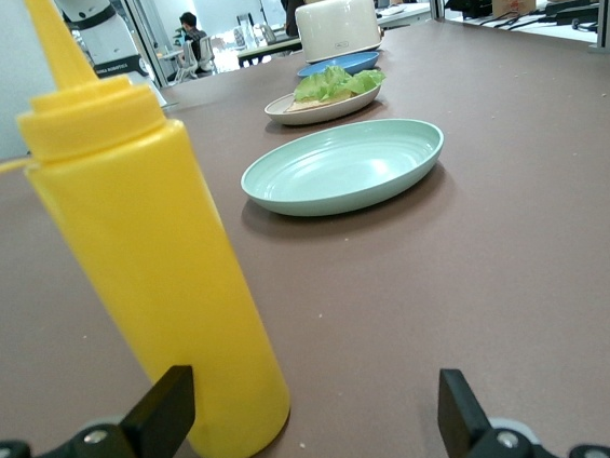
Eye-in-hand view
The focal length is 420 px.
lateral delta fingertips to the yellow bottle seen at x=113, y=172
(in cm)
5.3 cm left
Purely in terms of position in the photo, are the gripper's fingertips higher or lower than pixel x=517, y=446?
higher
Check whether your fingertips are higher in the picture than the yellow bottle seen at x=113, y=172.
no
